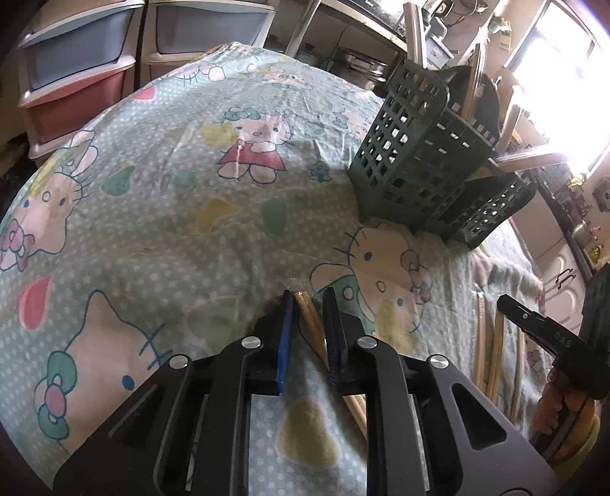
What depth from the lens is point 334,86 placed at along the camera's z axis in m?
0.385

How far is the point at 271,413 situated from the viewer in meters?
0.081

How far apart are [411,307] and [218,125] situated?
0.706ft

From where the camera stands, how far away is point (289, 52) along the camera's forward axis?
493mm

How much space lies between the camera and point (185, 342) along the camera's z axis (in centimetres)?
8.2

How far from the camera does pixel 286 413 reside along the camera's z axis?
0.083 m

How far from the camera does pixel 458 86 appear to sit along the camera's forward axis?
0.463 ft

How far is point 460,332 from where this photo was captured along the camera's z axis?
15.1 cm

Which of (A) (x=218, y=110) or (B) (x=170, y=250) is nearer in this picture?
(B) (x=170, y=250)

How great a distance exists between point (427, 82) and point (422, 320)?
16.2cm

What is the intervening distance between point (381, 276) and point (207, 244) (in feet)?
0.364

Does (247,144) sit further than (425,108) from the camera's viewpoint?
Yes

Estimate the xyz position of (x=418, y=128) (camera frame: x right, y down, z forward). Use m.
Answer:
(0.072, -0.073, 0.124)

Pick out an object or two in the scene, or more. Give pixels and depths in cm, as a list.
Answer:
- dark green lattice utensil holder [427,160]: 13.7 cm

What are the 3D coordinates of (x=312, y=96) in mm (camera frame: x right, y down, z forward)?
(13, -220, 302)

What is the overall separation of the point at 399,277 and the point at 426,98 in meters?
0.125

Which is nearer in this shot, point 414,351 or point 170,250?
point 170,250

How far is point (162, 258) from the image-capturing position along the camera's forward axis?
10.1 cm
